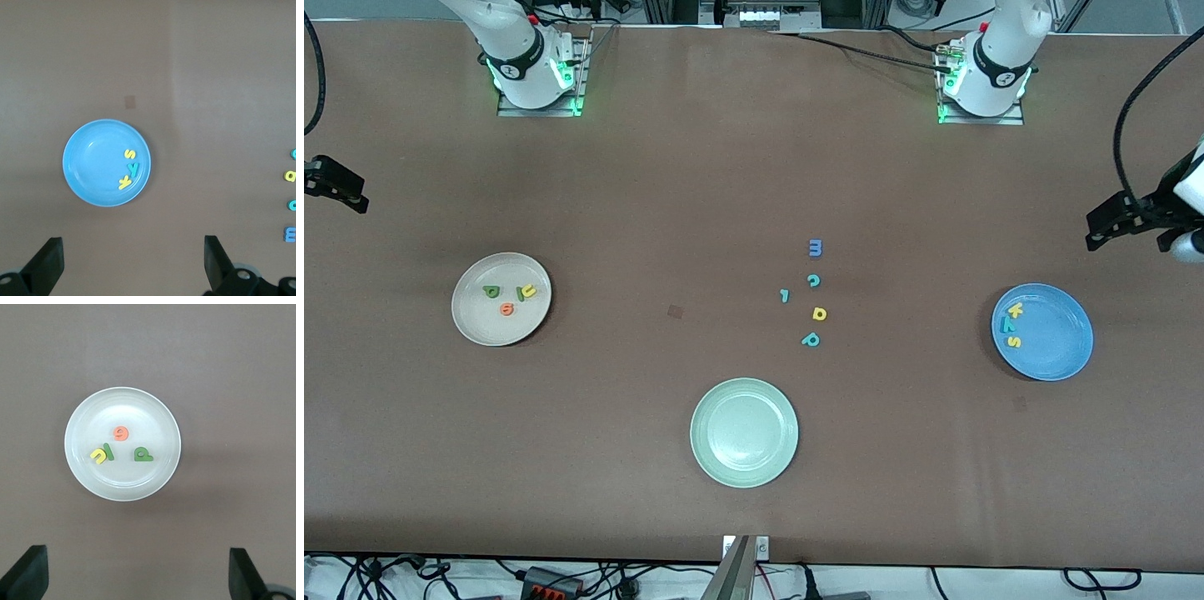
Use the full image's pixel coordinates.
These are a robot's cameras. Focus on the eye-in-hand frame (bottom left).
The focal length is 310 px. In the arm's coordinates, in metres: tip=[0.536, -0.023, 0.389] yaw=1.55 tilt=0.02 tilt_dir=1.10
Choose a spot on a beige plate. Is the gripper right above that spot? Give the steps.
Beige plate: pixel (124, 480)
Where the gripper would land: (150, 448)
Offset right in the image ≈ -0.048 m
Offset up in the image ≈ -0.057 m
Image right, in the arm's axes = (cos(yaw), sin(yaw)) = (cos(1.55), sin(1.55)) = (0.021, 1.000)
Image up, in the arm's axes = (-sin(yaw), cos(yaw)) = (-1.000, 0.021)
Move = offset right × image right + offset up × image up = -0.048 × (0.021, 1.000) + (-0.057) × (-1.000, 0.021) = (0.056, -0.049) m
New position = tip + move = (0.536, -0.023) + (0.056, -0.049) = (0.592, -0.072) m
Length of the move = √(0.056² + (-0.049)²) = 0.074 m
Lined up (within 0.02 m)? 0.074 ≥ 0.02, so no
